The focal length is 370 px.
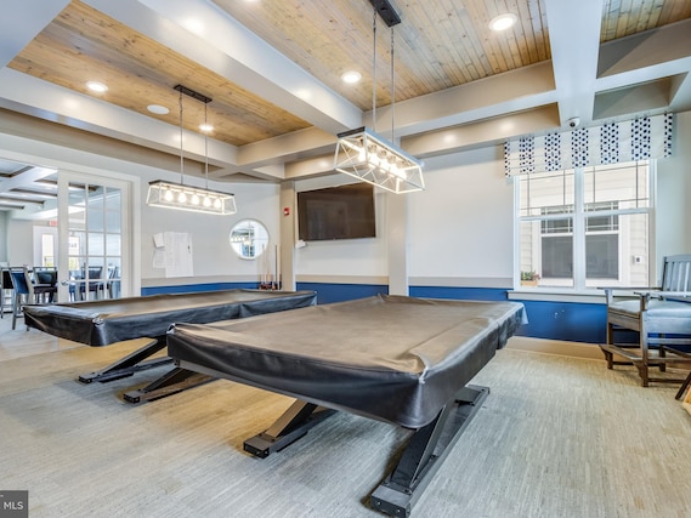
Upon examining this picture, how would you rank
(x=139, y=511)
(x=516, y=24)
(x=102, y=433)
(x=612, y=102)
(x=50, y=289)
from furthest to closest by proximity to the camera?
1. (x=50, y=289)
2. (x=612, y=102)
3. (x=516, y=24)
4. (x=102, y=433)
5. (x=139, y=511)

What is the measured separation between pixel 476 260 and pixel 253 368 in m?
3.93

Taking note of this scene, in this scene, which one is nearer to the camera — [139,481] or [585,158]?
[139,481]

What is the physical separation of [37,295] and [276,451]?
7.01 m

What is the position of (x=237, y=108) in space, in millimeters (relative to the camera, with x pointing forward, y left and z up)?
(4165, 1233, 1711)

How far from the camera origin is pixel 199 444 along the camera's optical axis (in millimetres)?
2204

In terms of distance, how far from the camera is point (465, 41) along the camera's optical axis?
3.04 metres

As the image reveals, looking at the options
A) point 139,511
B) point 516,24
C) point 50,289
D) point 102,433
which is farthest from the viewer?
point 50,289

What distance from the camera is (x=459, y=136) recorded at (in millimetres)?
4702

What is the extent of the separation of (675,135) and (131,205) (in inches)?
257

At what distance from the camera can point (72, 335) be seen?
2.48 meters

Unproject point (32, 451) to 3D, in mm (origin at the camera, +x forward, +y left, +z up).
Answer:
(2071, 1808, -1112)

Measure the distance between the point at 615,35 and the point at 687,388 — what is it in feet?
9.35

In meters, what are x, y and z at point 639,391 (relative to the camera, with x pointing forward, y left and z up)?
(3.18, -2.45, -1.10)

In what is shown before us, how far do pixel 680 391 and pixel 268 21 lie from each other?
422cm

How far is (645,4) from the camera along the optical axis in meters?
2.62

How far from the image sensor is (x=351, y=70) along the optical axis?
342cm

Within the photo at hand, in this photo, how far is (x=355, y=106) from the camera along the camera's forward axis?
4.20 meters

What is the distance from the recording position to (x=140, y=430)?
237cm

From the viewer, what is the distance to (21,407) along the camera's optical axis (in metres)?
2.71

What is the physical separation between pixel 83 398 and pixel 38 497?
4.60 feet

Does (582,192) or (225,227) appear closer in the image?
(582,192)

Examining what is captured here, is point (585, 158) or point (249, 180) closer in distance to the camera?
point (585, 158)
